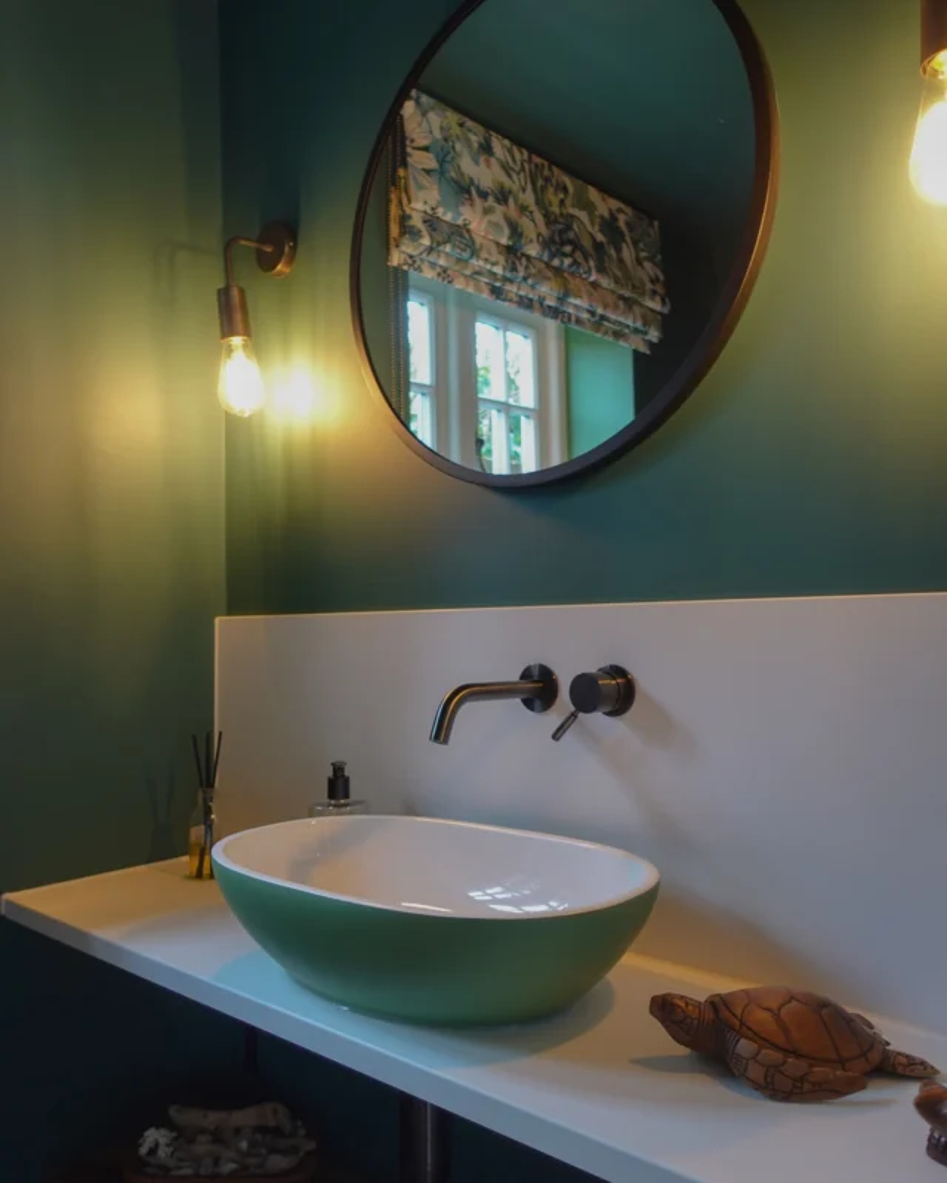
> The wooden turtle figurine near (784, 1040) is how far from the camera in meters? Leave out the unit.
1.16
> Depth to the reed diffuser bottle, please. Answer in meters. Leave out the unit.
1.79
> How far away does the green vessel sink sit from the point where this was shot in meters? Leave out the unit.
1.19
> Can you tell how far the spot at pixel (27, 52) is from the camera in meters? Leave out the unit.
1.76
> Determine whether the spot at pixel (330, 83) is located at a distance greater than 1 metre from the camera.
Yes.
